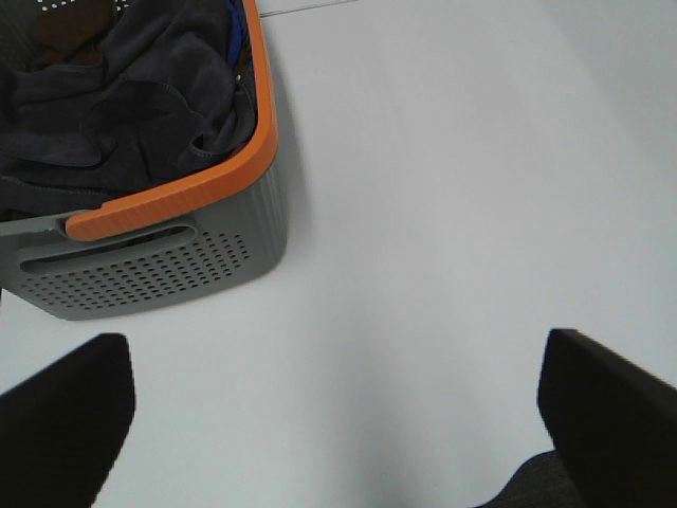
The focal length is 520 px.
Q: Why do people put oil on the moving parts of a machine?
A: Oil reduces friction, so the parts move smoothly and wear out more slowly.
Q: From this vantage point, how far off is the point located at column 127, row 95 (cm)?
A: 48.1
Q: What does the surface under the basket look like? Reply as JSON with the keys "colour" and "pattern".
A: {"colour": "white", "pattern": "plain"}
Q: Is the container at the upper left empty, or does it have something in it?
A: It has something in it
Q: From the camera's point of view, is point column 456, row 90 more than 30 centimeters away?
A: Yes
Q: Measure point column 28, row 22 to the point located at column 127, row 95, straight line. Answer in cm.
A: 19.3
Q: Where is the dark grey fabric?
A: Inside the basket
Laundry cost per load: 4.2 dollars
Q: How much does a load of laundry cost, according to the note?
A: 4.2 dollars
